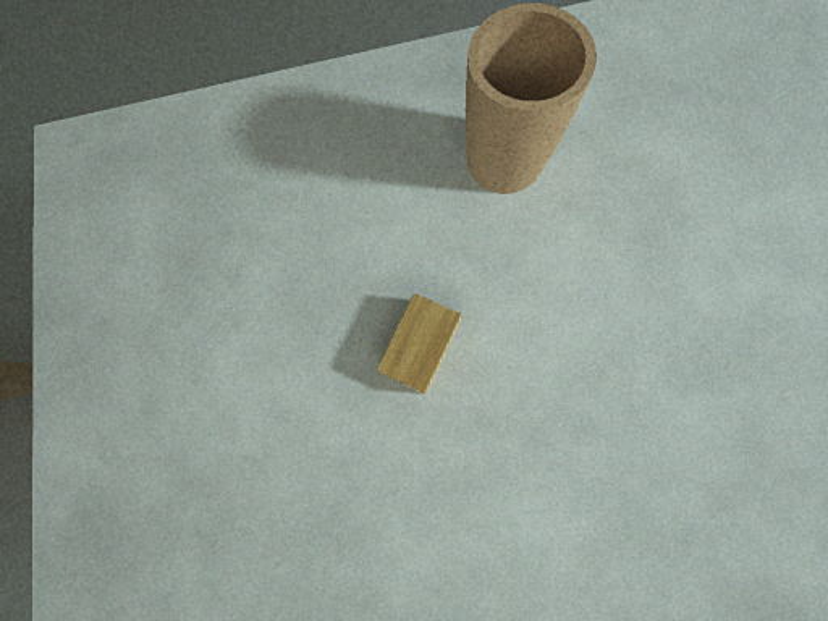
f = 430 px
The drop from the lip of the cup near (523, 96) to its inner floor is 8 centimeters.
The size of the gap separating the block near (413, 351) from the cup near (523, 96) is 8 centimeters.
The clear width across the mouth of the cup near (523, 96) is 5 centimeters.
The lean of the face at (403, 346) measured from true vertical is 90°.
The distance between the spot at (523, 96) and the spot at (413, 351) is 17 centimeters.
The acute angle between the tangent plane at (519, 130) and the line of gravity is 1°.
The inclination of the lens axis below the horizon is 77°.
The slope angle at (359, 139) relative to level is 0°.
